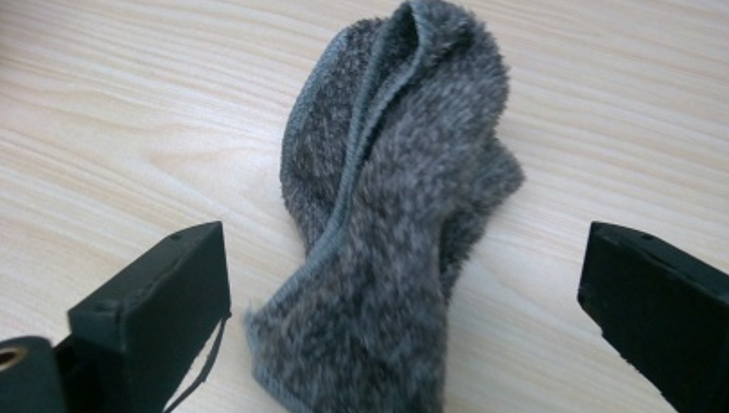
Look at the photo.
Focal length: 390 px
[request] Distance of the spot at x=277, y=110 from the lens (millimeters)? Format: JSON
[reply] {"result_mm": 223}
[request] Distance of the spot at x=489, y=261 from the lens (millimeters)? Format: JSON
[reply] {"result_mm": 184}
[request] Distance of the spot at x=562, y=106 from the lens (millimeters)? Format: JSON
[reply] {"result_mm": 225}
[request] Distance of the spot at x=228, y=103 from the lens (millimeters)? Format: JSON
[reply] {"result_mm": 226}
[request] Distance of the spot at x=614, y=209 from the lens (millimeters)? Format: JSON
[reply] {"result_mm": 196}
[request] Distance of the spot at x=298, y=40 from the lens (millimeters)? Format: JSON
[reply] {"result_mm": 248}
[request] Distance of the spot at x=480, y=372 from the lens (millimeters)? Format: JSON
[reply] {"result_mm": 162}
